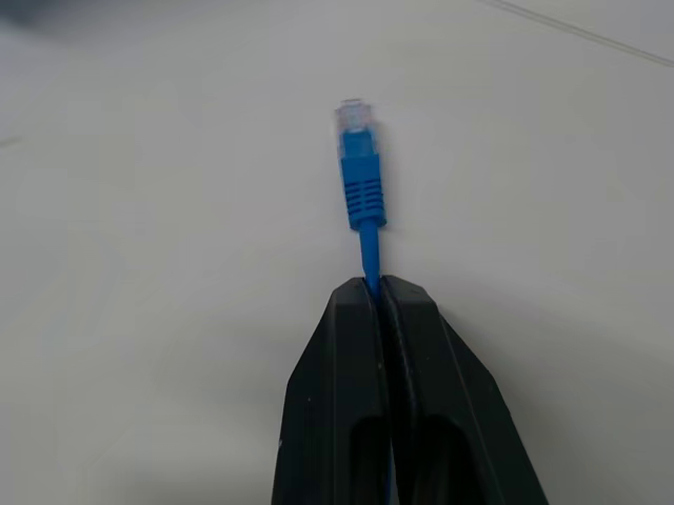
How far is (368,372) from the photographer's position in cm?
6.3

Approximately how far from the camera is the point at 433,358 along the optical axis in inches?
2.59

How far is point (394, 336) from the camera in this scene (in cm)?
7.3

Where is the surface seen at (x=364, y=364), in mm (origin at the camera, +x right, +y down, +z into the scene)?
(5, 17, 64)

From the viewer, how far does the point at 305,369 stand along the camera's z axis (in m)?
0.07

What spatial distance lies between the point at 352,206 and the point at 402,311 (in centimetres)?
3.7

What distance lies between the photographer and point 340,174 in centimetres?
11.6

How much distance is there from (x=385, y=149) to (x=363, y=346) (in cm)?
6.8

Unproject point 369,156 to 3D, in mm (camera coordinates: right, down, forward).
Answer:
(9, -24, 105)

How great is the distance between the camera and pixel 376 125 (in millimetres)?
120

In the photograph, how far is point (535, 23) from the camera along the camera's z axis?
0.450ft

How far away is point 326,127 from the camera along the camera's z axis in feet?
0.40

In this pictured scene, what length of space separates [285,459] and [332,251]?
59mm

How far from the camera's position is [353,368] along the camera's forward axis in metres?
0.06

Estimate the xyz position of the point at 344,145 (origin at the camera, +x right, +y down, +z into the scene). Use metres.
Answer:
(0.004, -0.028, 0.109)
